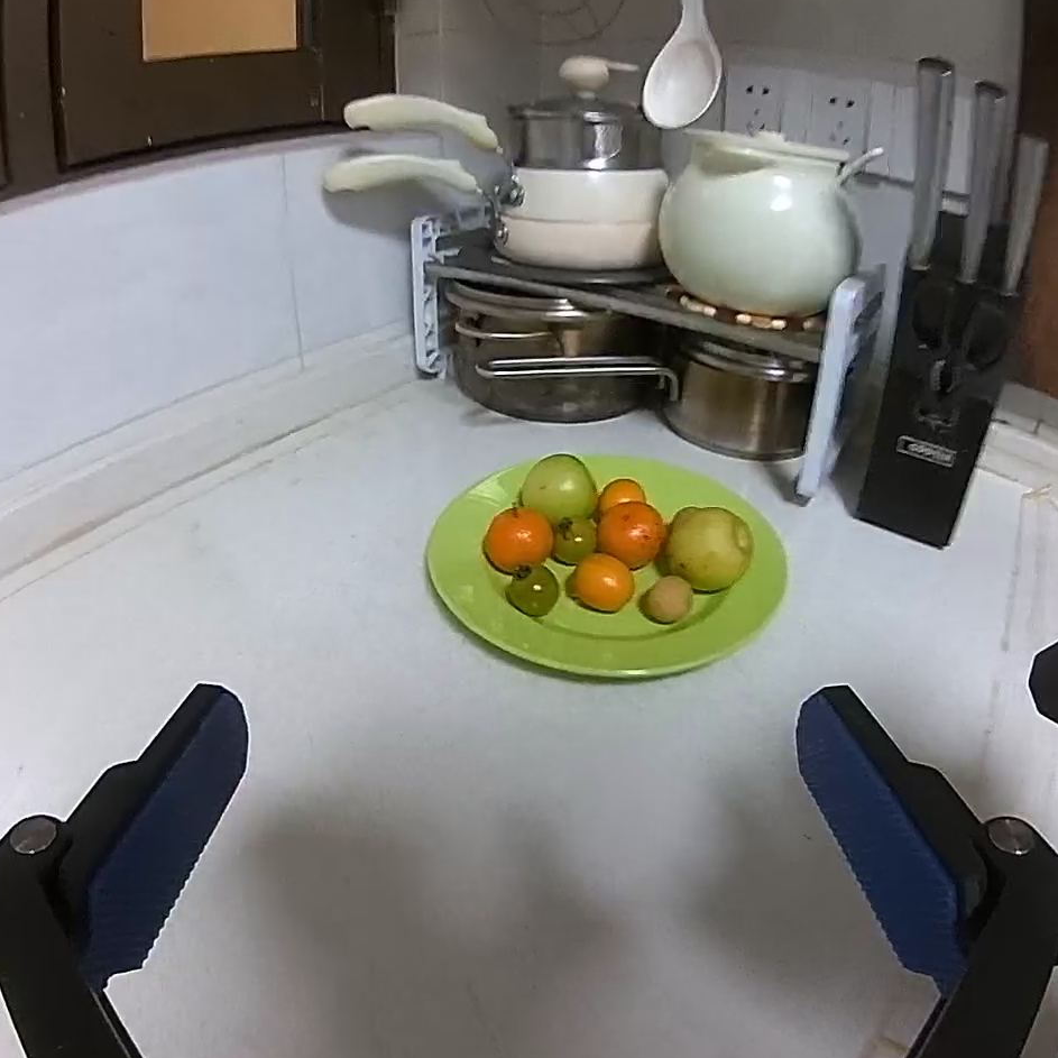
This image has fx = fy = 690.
Input: Suppose the black knife block at (x=935, y=421) is dragged straight away from the green apple at (x=559, y=486). Which way does it move in the camera's view, right or left?
Output: Right.
Input: Could the gripper sweep through the whole left half of the photo and hit the black knife block at (x=935, y=421)?
Output: No.
Input: If you crop this photo a little at a time from the top edge, which of the small brown fruit at (x=665, y=600) or the black knife block at (x=935, y=421) gets cut off first?
Output: The black knife block.
Input: Which of the image's two halves, right or left, should you print if you want the part of the white pot at (x=757, y=230) out of the print?
Output: Left.
Input: To group a napkin with the green plate at (x=738, y=623), which side of the photo, left or right, should it be placed on?
Output: Right.
